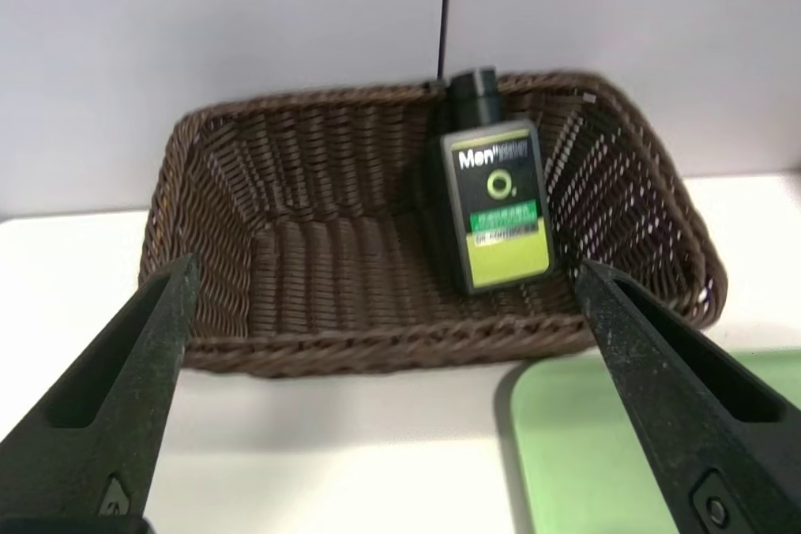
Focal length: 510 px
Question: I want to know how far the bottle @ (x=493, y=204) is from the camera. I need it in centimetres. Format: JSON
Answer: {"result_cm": 31.5}

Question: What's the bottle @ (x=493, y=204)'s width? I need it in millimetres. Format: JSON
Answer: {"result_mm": 65}

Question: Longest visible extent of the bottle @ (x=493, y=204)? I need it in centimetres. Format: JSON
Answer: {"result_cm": 13.4}

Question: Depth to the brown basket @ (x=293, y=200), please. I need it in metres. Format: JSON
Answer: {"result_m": 0.400}

